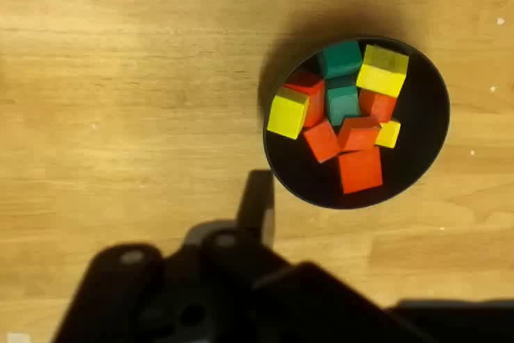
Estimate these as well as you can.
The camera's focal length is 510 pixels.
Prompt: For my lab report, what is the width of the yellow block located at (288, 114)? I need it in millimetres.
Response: 31 mm

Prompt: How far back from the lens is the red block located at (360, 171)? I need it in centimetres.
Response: 51.2 cm

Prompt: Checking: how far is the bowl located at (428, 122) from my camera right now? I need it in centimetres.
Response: 50.0 cm

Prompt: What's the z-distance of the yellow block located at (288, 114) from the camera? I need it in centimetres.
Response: 45.3 cm

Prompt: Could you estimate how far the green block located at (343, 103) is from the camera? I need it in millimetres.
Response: 481 mm

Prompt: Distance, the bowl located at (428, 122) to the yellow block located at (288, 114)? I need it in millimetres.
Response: 142 mm

